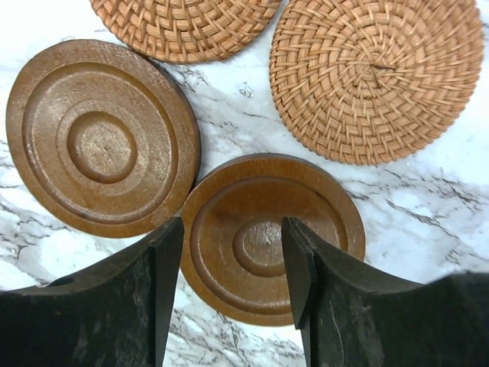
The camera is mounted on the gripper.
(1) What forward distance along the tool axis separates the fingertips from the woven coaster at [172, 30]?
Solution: 7.3 centimeters
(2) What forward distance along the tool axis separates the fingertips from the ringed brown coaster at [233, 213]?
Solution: 1.7 centimeters
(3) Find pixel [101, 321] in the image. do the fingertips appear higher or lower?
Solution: higher
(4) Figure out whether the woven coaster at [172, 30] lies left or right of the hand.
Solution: left
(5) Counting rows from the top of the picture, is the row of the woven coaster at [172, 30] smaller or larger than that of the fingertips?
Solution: smaller
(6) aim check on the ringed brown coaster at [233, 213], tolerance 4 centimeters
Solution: yes
